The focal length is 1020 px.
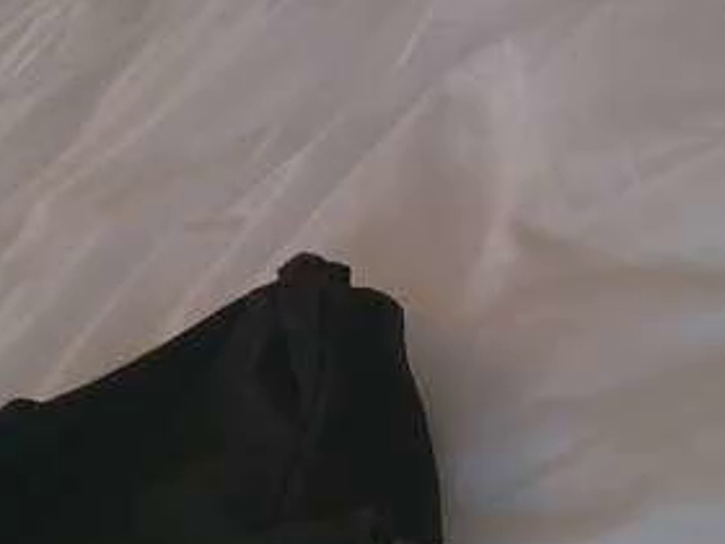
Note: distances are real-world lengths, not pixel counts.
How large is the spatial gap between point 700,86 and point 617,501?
0.20 m

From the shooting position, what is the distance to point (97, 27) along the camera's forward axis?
3.109 feet

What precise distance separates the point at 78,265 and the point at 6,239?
0.289 ft

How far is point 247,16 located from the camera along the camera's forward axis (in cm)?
76.8

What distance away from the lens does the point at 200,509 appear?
334 millimetres

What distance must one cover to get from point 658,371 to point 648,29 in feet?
0.69

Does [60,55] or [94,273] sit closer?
[94,273]

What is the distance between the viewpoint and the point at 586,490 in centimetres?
29.5

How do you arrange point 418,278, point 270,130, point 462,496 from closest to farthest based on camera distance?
point 462,496
point 418,278
point 270,130

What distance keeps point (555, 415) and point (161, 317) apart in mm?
218

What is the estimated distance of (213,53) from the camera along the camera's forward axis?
2.400 feet

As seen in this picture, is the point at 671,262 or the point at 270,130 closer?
the point at 671,262

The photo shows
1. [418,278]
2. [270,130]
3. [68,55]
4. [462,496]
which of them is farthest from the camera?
[68,55]

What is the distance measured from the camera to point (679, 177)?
0.39m

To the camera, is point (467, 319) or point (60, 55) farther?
point (60, 55)

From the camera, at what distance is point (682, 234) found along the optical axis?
364 millimetres

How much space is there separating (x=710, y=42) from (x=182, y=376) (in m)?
0.26

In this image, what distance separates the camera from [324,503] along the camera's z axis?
295mm

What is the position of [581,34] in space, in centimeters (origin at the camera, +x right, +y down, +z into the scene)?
(10.5, -11.3, 49.9)

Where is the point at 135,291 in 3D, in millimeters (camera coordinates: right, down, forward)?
(-113, 10, 503)

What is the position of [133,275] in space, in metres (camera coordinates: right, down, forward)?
(-0.117, 0.003, 0.515)

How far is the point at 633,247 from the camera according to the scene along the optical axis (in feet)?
1.22
